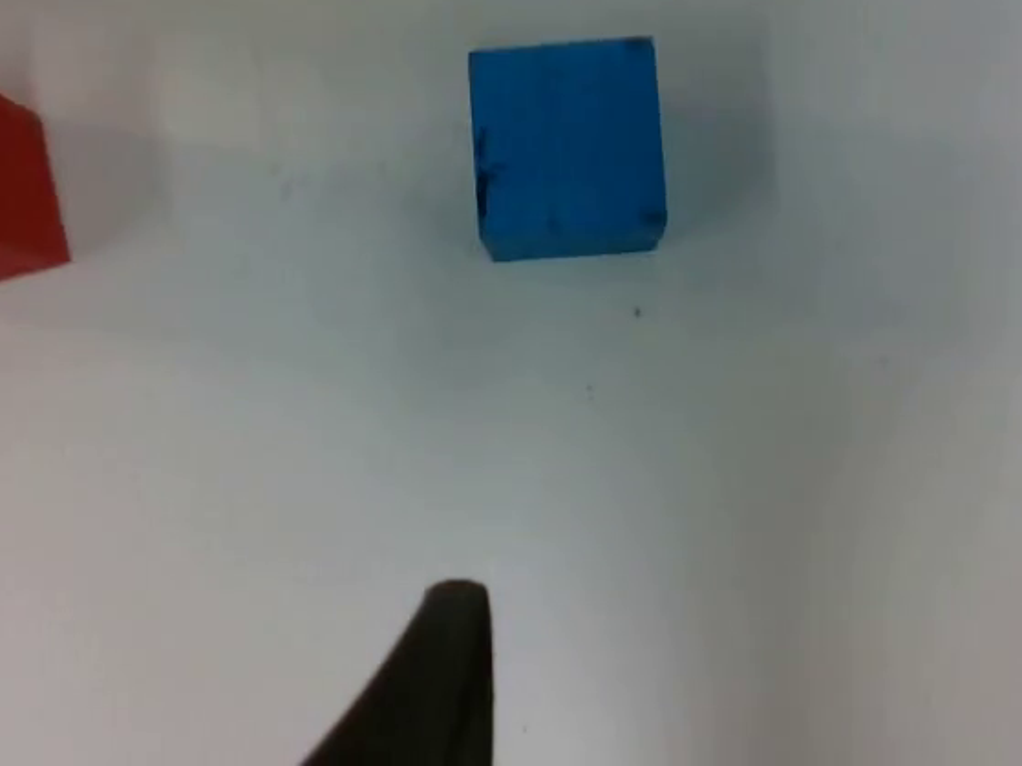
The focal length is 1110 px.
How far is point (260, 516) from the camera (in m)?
0.34
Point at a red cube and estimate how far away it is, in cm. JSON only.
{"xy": [0, 189], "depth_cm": 30.7}
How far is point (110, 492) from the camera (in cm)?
33.8
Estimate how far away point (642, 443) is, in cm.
33.4
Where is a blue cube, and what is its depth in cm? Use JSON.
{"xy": [567, 150], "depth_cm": 29.0}
